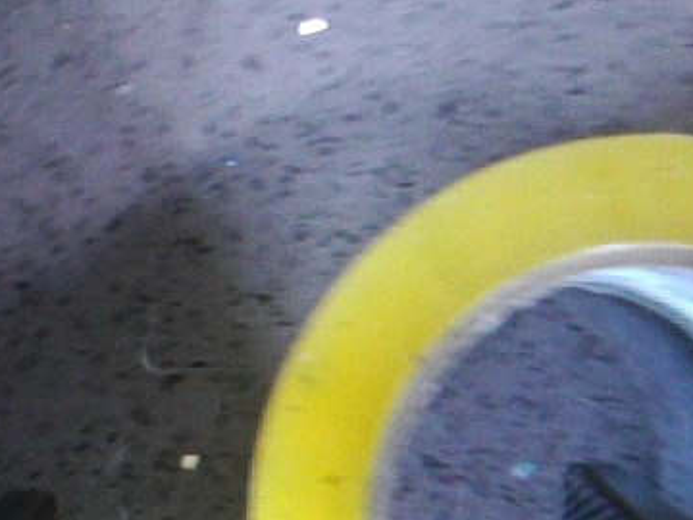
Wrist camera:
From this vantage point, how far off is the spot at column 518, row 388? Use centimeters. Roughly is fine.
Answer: 18 cm
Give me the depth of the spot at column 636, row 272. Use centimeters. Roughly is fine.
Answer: 14 cm
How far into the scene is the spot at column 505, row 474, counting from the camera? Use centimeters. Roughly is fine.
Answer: 18 cm
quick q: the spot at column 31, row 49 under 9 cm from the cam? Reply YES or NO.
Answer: NO
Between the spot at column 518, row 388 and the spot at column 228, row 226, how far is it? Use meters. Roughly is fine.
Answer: 0.06 m
